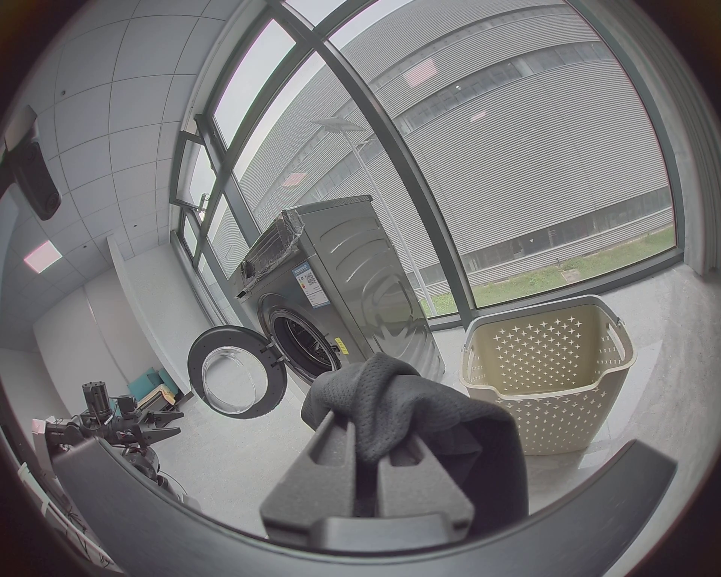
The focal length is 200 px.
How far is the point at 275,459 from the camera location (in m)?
0.73

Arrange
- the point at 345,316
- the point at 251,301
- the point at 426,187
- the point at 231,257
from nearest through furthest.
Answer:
the point at 345,316, the point at 251,301, the point at 426,187, the point at 231,257

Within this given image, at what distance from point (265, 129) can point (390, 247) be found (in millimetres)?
1473

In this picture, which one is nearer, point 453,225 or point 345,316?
point 345,316

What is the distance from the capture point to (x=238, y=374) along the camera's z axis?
2.334 feet

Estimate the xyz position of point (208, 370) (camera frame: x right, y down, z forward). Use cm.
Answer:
(-65.4, 35.6, 66.8)

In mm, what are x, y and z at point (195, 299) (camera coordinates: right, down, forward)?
(-3367, 236, 3219)

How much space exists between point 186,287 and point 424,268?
4376mm

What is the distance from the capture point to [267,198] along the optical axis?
149.0cm

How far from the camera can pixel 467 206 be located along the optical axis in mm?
851

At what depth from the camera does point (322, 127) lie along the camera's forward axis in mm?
978

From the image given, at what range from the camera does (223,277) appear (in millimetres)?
2621

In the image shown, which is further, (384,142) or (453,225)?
(453,225)

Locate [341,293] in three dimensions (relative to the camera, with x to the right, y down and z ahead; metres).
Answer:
(-0.045, 0.014, 0.462)

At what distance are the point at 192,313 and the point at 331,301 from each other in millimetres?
4253

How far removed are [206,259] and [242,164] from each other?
1.86 metres

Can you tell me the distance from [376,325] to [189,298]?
434.1cm

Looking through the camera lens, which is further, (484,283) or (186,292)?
(186,292)

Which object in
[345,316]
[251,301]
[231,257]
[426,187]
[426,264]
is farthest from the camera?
[231,257]

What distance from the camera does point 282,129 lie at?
110.5 centimetres

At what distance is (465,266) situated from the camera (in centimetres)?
98.5

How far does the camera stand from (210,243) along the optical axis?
2.51m

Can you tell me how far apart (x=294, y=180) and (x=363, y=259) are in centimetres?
110.9
